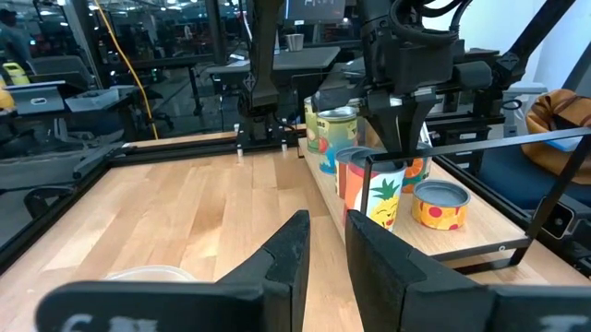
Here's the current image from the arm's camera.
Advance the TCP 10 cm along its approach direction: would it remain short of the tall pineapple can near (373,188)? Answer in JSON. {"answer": true}
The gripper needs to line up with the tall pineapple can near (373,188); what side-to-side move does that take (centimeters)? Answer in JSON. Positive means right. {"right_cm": 6.8}
